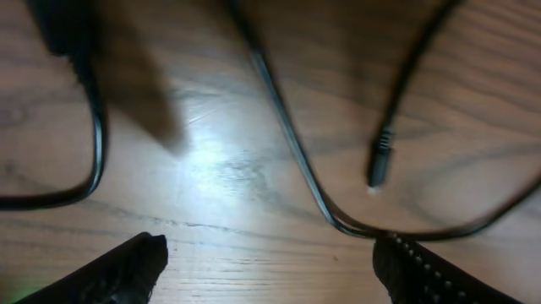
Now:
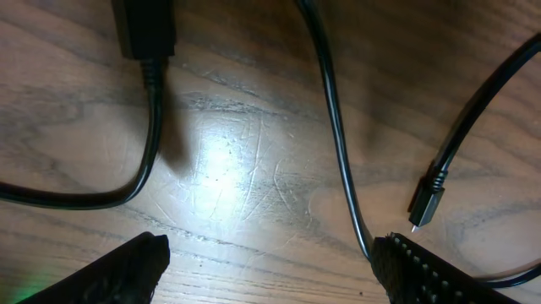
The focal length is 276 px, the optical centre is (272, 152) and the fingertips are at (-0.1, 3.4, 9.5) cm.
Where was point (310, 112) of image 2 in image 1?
[248, 89]
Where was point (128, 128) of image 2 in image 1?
[76, 125]
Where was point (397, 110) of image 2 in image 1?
[334, 77]
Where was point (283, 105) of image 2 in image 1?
[221, 86]
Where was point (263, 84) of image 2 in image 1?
[198, 68]
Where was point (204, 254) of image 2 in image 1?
[176, 238]
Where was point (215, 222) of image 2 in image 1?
[180, 206]
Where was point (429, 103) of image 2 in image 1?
[363, 68]
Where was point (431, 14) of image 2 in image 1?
out of view
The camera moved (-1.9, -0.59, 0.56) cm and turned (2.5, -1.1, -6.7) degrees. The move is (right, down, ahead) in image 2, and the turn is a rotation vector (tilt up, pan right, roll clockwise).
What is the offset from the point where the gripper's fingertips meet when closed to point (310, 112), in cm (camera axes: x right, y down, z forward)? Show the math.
Match in image 1: (248, 89)
Lens distortion: small
Corrected for the turn = (248, 89) rotated by (-2.5, 1.1, 6.7) degrees = (260, 100)
Shift in x = 260 − 310 = -50 px
Pixels from centre = 260 − 272 = -12 px
Depth = (focal length × move right − pixels from centre × move ahead) ÷ shift = (276 × (-1.9) − (-12) × 0.56) ÷ (-50) = (-524.4 − (-6.72)) ÷ (-50) = -517.68 ÷ (-50) = 10.4 cm
Right of the camera = (x − centre x) × depth ÷ focal length = (310 − 272) × 10.4 ÷ 276 = 1.4 cm
Down from the camera = (y − centre y) × depth ÷ focal length = (112 − 152) × 10.4 ÷ 276 = -1.5 cm
From the fingertips = (right, down, depth) − fingertips = (1.4, -1.5, 10.4) − (-0.1, 3.4, 9.5) = (1.5, -4.9, 0.9) cm
Between the fingers? no
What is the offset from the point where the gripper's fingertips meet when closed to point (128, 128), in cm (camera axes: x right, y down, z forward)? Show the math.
Match in image 1: (76, 125)
Lens distortion: small
Corrected for the turn = (76, 125) rotated by (-2.5, 1.1, 6.7) degrees = (88, 115)
Shift in x = 88 − 128 = -40 px
Pixels from centre = 88 − 272 = -184 px
Depth = (focal length × move right − pixels from centre × move ahead) ÷ shift = (276 × (-1.9) − (-184) × 0.56) ÷ (-40) = (-524.4 − (-103.04)) ÷ (-40) = -421.36 ÷ (-40) = 10.5 cm
Right of the camera = (x − centre x) × depth ÷ focal length = (128 − 272) × 10.5 ÷ 276 = -5.5 cm
Down from the camera = (y − centre y) × depth ÷ focal length = (128 − 152) × 10.5 ÷ 276 = -0.9 cm
From the fingertips = (right, down, depth) − fingertips = (-5.5, -0.9, 10.5) − (-0.1, 3.4, 9.5) = (-5.4, -4.3, 1.0) cm
Between the fingers? no
